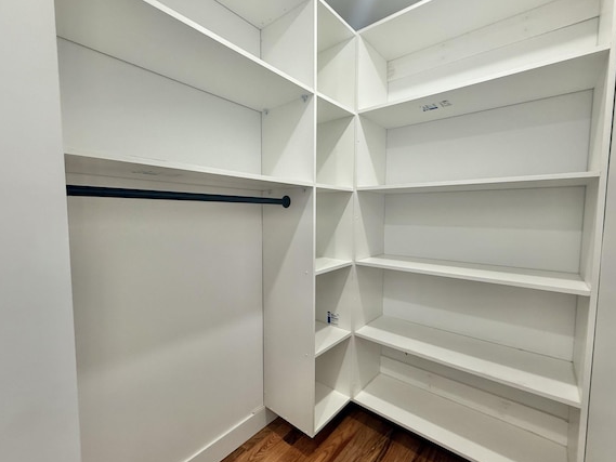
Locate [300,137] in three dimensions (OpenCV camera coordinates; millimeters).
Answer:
(-33, -454, 1305)

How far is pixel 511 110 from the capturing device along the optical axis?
1.31 meters

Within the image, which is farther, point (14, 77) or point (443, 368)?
point (443, 368)

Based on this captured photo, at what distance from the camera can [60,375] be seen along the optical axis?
58 centimetres

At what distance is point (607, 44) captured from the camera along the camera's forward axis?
0.86 metres

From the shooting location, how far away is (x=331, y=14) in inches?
51.0

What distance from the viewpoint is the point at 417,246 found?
1648mm

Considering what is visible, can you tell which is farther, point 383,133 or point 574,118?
point 383,133

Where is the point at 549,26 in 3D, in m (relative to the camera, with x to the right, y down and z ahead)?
(1.12, -0.95, 1.20)

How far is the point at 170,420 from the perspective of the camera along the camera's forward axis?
1205mm

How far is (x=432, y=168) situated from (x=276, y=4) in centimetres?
117

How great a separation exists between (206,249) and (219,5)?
112cm

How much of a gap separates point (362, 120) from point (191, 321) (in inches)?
54.7

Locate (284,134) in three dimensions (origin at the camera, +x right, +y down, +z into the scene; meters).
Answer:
(-0.12, -0.49, 1.37)

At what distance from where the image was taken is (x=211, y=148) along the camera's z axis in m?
1.27

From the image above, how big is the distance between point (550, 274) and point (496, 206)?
15.7 inches

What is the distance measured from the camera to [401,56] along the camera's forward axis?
1.66 metres

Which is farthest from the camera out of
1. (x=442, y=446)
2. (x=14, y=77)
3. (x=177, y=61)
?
(x=442, y=446)

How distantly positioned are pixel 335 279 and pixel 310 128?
2.90 ft

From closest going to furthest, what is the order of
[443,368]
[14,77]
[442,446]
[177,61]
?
[14,77], [177,61], [442,446], [443,368]

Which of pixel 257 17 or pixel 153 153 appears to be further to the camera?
pixel 257 17

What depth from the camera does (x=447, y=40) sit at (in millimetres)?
1475

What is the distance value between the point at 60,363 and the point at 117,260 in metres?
0.51
